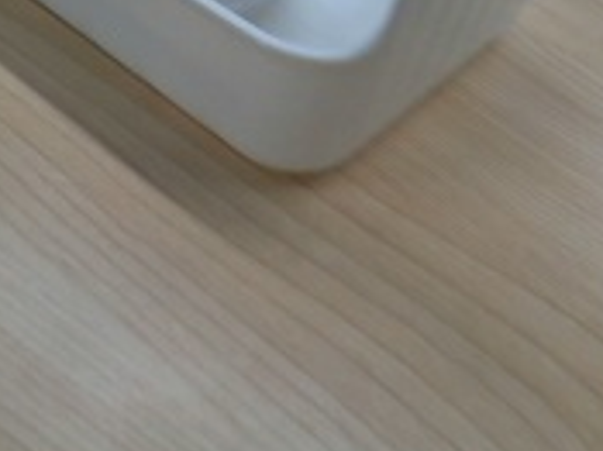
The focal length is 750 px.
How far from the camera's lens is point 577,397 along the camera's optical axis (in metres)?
0.18

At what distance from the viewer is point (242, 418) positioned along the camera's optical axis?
0.17m

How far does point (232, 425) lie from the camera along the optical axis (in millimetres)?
163

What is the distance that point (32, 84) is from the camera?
21.8 centimetres

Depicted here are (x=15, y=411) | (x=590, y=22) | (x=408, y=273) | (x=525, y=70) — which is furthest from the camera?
(x=590, y=22)

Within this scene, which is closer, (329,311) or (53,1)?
(329,311)

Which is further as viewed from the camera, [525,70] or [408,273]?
[525,70]

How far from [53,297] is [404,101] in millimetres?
110

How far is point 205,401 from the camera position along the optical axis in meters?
0.17

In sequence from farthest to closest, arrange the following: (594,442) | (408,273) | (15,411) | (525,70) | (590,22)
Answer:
(590,22) → (525,70) → (408,273) → (594,442) → (15,411)

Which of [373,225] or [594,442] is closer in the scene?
[594,442]

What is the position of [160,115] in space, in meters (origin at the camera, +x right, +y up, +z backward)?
(-0.042, 0.032, -0.218)

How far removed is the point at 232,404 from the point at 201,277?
0.114ft

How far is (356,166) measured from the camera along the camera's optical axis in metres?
0.22

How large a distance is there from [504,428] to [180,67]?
0.391 feet

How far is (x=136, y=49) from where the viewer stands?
206 mm

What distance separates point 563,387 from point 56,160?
142 mm

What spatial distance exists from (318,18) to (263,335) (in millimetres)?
125

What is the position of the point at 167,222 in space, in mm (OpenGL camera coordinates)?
(-36, 1, -194)

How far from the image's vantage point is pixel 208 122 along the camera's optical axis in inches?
8.06

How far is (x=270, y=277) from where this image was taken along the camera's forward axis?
189 mm

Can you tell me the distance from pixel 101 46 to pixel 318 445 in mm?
134

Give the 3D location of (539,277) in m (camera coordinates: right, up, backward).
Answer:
(0.061, -0.014, -0.204)
